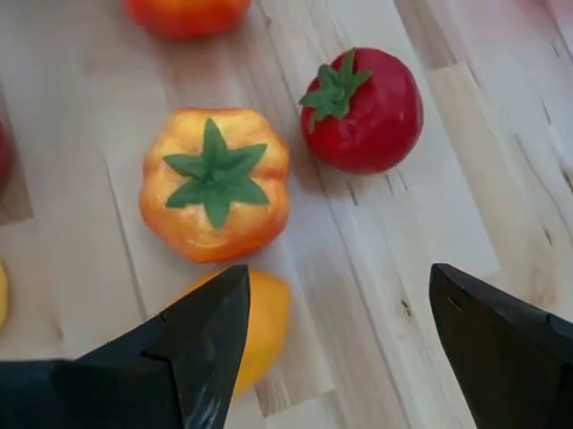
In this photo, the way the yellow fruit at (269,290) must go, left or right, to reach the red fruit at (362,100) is right.
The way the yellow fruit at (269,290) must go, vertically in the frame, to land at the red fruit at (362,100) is up.
